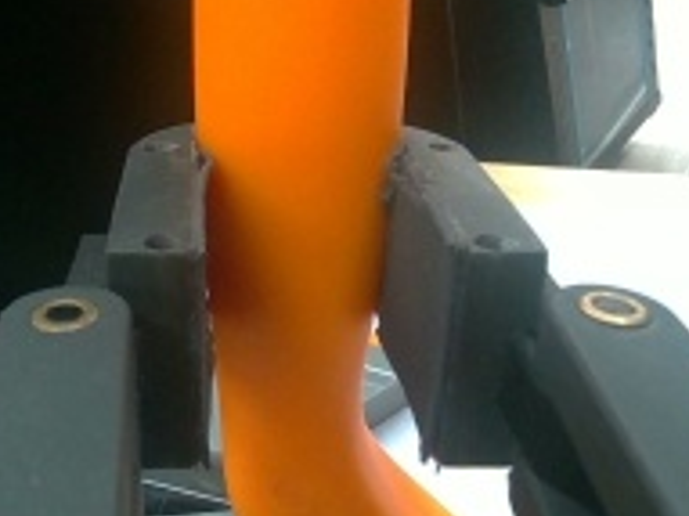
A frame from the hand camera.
* **the surface at [481, 452] compared to the surface at [1, 95], nearer:** the surface at [481, 452]
* **the surface at [521, 95] distance from viewpoint:** 1584 millimetres
* **the surface at [542, 185] or the surface at [582, 1] farther away:** the surface at [582, 1]
* **range to the surface at [95, 330]:** 66 millimetres
* **estimated depth of the surface at [55, 175]:** 1130 millimetres
